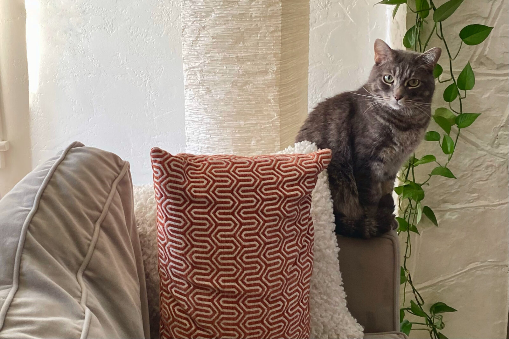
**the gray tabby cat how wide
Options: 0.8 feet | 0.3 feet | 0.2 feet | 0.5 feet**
0.8 feet

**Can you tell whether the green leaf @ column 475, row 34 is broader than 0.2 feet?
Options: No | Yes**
No

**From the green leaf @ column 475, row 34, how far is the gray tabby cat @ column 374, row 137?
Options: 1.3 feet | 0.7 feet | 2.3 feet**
1.3 feet

